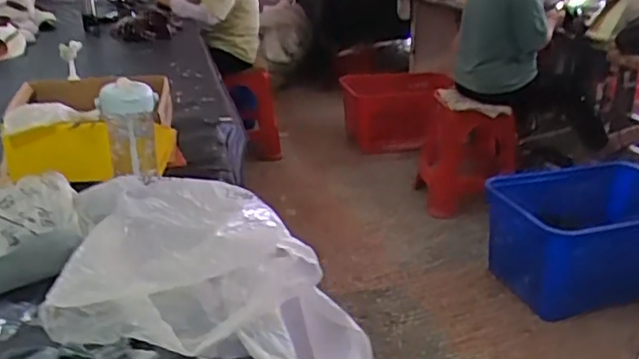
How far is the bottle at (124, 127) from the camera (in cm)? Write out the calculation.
Opposite edges: (125, 77), (125, 175)
True size ≈ 17.8 cm
Size in the image = 175 - 77 = 98 px
Focal length ≈ 630 px
Distance = focal length · true size / size in the image = 630 · 17.8 / 98 = 114.4 cm
